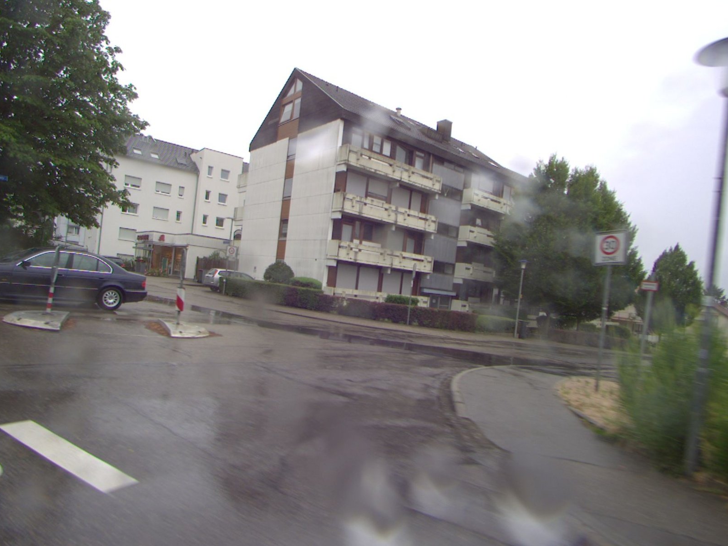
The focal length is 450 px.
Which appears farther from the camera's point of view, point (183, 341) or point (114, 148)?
point (114, 148)

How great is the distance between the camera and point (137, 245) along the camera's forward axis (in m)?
44.9

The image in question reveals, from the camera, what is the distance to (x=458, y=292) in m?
35.1

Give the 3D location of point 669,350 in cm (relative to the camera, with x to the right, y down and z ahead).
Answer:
(347, 86, 530)

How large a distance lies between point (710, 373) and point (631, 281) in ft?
104

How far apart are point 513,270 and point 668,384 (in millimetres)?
26439

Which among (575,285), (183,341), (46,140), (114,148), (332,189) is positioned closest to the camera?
(183,341)

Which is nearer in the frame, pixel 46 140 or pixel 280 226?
pixel 46 140

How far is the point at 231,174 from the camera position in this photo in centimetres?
5548

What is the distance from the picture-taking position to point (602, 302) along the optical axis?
3241 cm

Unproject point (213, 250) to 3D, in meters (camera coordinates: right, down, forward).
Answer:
(-13.58, -1.98, 39.76)

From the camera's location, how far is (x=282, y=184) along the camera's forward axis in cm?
3162

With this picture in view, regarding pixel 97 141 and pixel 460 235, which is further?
pixel 460 235

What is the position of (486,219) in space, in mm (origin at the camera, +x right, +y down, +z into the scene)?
(9943, -4234, 37551)

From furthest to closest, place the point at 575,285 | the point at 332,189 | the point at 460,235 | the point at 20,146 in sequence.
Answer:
1. the point at 460,235
2. the point at 575,285
3. the point at 332,189
4. the point at 20,146

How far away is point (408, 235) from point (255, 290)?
1153 centimetres

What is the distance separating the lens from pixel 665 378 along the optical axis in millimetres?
5008

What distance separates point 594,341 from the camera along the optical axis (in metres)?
32.4

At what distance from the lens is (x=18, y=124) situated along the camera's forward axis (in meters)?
15.1

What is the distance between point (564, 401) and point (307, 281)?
18143mm

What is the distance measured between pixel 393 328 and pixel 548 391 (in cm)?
1188

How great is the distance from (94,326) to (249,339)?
313cm

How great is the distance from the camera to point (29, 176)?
18.8 meters
